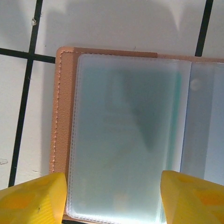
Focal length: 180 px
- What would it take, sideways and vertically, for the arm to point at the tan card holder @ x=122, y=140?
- 0.6 centimetres to the right, 1.2 centimetres up
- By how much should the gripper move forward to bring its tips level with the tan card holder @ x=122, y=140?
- approximately 1.9 centimetres
